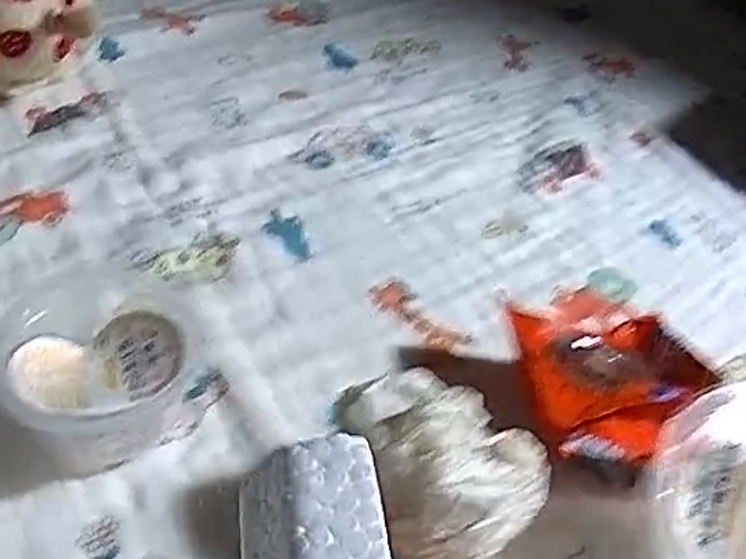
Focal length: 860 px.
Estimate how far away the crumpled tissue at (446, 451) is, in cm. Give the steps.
Physical size ≈ 5.5 cm
Opposite edges: (412, 363), (487, 555)
Size in the image = sqrt((487 - 412)^2 + (555 - 363)^2) = 206 px
Depth = focal length * physical size / size in the image = 860 * 5.5 / 206 = 23.0 cm
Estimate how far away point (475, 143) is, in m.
0.412
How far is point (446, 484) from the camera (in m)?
0.206
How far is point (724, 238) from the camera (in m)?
0.385
